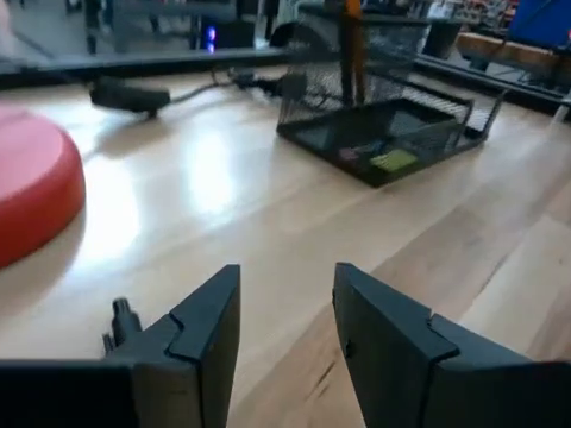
Q: Which one's nearer, the spot at 113,75 or the spot at 468,316?
A: The spot at 468,316
Q: Between the spot at 196,134 and the spot at 113,75, what's the distance (mm)?
A: 147 millimetres
Q: Let me know the depth of the spot at 522,127. Give it in mm.
A: 487 millimetres
Q: Given 40 millimetres, is the spot at 213,395 nearer the camera than that? Write 1 for yes and 0 for no.
A: 0
Q: How far is the spot at 262,126 from where the picture was taken (mm)?
A: 350 millimetres
Q: Which is closer: the spot at 196,134, the spot at 169,86?
A: The spot at 196,134
Q: how far away is the spot at 262,126 from the spot at 522,127
Give it in mm.
A: 339 millimetres
